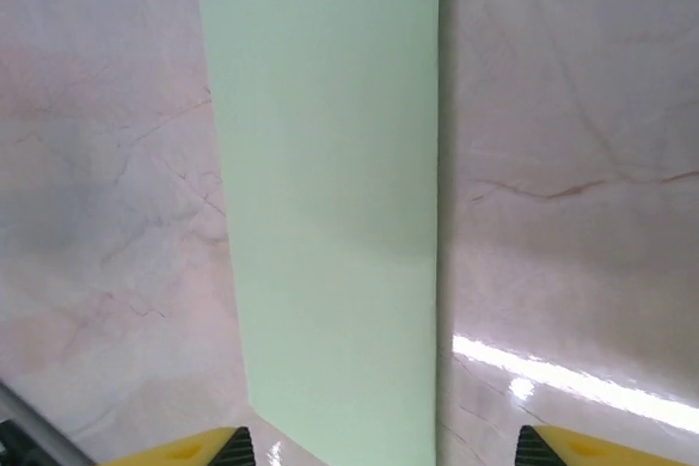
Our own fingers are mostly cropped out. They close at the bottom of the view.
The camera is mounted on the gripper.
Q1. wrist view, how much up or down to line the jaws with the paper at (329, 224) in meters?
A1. up by 0.020

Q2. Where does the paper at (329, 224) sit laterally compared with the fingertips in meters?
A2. left by 0.017

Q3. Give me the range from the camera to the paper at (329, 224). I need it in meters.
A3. 0.151

